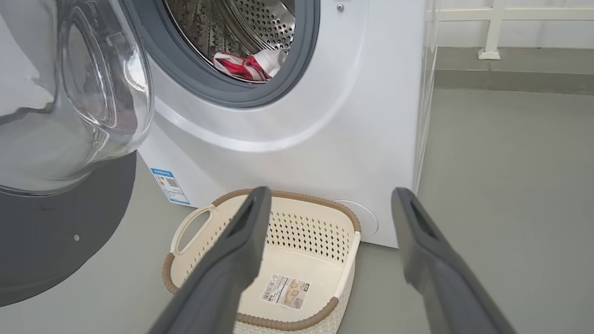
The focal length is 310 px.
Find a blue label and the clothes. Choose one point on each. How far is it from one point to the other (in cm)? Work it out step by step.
Blue label: pixel (168, 183), depth ≈ 72.8 cm
Clothes: pixel (246, 65), depth ≈ 55.8 cm
Difference in the image plane ≈ 32.6 cm
Depth difference = 72.8 - 55.8 = 17.0 cm
Distance = sqrt(difference in the image plane^2 + depth difference^2) = sqrt(32.6^2 + 17.0^2) = 36.8 cm
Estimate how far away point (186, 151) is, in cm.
62.6
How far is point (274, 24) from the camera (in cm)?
70.8
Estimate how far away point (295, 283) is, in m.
0.56
